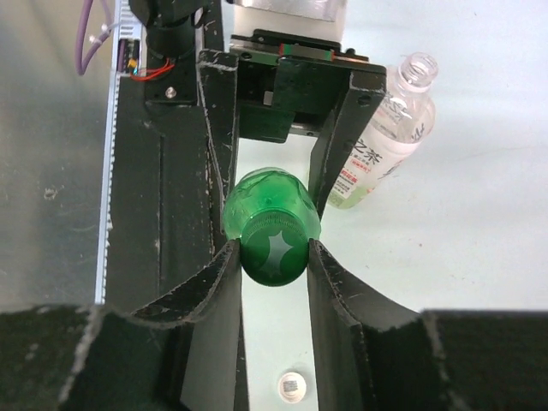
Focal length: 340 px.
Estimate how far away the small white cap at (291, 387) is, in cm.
37.6
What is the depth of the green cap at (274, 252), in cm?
14.2
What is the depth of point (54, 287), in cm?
36.7
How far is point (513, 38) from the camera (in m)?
0.64
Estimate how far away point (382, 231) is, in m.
0.46
